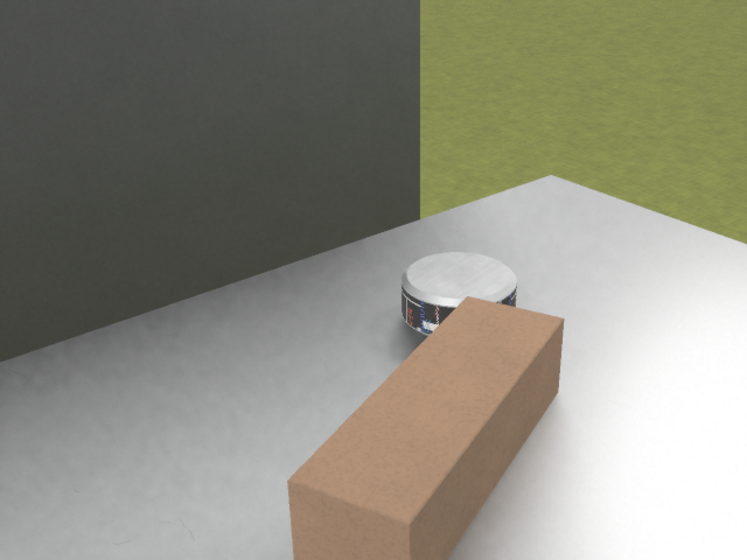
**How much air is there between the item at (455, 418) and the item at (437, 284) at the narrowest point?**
roughly 31 millimeters

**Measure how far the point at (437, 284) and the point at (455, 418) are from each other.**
roughly 197 millimeters

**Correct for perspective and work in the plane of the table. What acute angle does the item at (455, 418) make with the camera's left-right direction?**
roughly 61°

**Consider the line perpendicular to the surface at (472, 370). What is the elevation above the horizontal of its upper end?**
roughly 90°

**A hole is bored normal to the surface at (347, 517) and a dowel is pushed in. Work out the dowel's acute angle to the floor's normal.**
roughly 90°

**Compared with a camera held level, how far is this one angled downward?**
roughly 27°

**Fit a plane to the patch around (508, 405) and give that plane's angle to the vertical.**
roughly 1°

